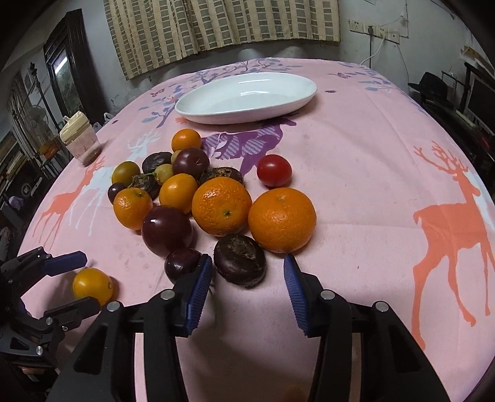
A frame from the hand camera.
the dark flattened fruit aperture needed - 0.03 meters
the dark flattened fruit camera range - 0.11 meters
